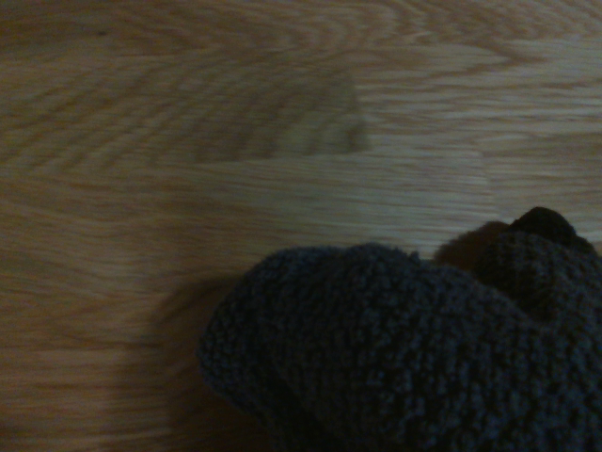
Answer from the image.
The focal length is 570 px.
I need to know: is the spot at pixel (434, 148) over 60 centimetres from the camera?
No
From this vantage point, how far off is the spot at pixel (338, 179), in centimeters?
22.8
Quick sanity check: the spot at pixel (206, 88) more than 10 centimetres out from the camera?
Yes
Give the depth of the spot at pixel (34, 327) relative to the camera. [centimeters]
19.5
